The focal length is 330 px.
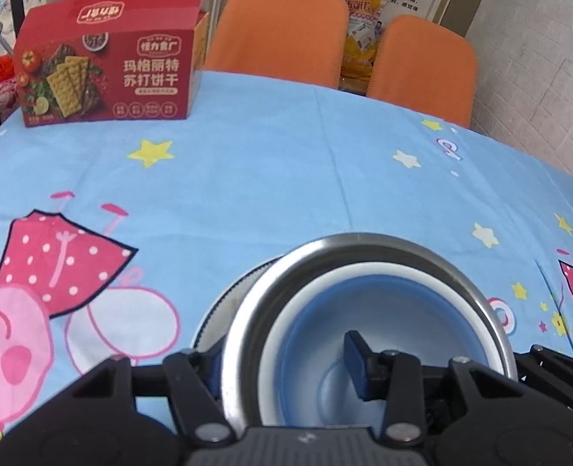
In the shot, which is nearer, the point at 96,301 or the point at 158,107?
the point at 96,301

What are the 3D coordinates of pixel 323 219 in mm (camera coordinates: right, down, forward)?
(31, -12, 274)

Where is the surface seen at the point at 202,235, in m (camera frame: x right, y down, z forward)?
(-0.063, 0.001, 0.238)

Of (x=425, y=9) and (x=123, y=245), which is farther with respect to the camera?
(x=425, y=9)

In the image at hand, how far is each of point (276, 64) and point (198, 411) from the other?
0.91m

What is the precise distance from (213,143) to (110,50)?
0.16 m

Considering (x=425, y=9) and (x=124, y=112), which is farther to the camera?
(x=425, y=9)

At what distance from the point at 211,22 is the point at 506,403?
139.7cm

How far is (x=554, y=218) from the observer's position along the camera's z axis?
39.2 centimetres

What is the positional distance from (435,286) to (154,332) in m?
0.16

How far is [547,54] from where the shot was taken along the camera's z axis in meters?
0.66

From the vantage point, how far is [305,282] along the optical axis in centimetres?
13.1

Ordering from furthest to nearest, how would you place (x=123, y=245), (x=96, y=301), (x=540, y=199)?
(x=540, y=199) → (x=123, y=245) → (x=96, y=301)

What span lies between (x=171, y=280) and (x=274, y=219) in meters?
0.10

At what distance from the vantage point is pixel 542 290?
272 mm

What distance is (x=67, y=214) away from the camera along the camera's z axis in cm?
22.4

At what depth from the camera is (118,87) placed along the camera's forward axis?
299mm

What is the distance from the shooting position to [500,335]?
4.94 inches

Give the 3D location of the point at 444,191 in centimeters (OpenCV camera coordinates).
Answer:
(18.6, -5.3, 35.2)

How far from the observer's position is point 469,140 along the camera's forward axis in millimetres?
488

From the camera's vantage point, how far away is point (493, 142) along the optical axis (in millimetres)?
523

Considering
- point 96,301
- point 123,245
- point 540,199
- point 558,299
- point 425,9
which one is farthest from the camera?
point 425,9

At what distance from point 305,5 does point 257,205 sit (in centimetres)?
75.7
